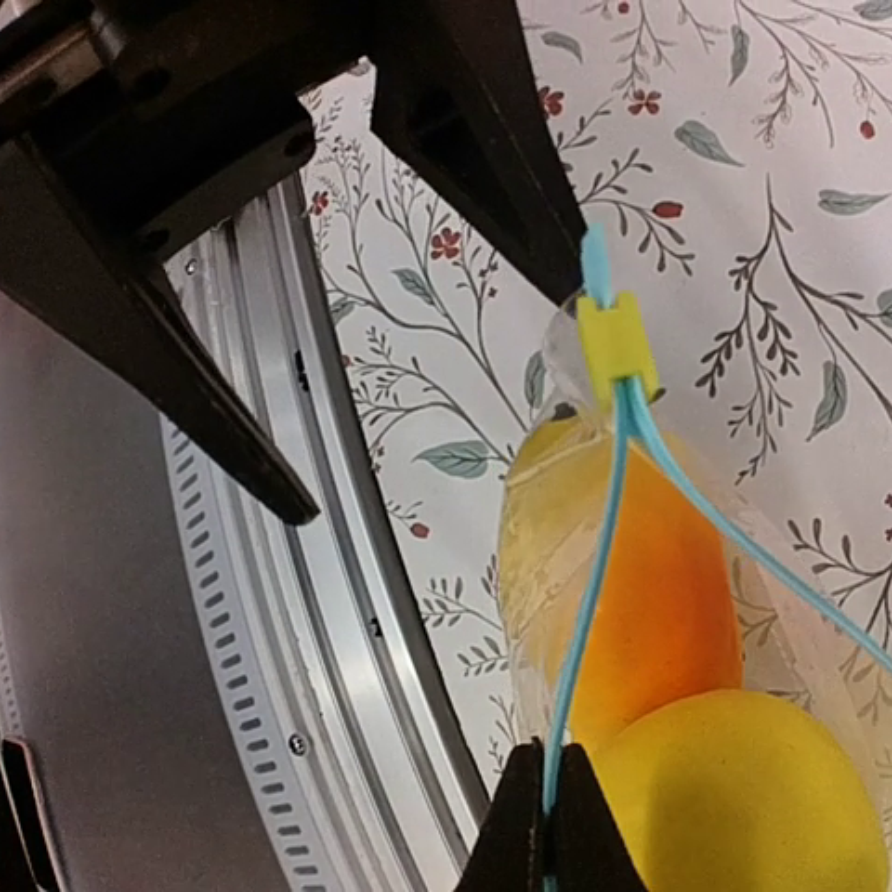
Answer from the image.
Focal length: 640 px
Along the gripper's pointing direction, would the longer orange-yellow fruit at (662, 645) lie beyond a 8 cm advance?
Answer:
No
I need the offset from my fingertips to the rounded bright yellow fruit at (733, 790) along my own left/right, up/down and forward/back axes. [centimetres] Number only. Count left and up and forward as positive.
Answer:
(-3.4, -1.4, 0.2)
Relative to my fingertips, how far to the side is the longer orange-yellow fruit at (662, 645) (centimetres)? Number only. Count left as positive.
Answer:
-2.8
